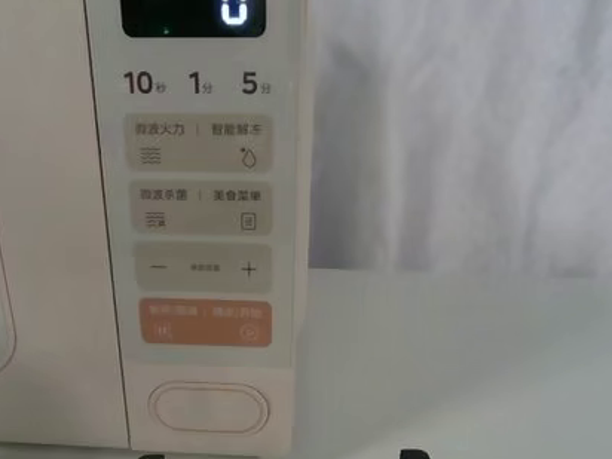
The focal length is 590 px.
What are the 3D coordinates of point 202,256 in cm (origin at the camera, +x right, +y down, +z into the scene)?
(-4.4, 1.1, 24.3)

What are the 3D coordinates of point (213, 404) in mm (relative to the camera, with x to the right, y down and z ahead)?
(-44, 83, 269)

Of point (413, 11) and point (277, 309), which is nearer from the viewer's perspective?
point (277, 309)

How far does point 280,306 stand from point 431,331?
216 mm

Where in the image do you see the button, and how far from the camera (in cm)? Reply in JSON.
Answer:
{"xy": [208, 409], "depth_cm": 26.9}

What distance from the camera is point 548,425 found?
34.1 cm

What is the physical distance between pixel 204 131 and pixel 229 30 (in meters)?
0.038

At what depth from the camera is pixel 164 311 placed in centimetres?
25.2

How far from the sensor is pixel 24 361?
0.262m

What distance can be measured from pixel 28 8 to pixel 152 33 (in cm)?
4.6

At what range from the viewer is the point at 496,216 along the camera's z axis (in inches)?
24.13

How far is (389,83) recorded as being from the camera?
574 millimetres

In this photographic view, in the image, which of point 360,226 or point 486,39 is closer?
point 486,39

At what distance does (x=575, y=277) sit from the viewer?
627 mm

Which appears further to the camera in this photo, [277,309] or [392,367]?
[392,367]

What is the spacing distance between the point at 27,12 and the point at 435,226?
0.475m

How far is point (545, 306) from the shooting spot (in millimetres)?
485

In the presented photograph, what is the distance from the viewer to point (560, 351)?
0.420 metres
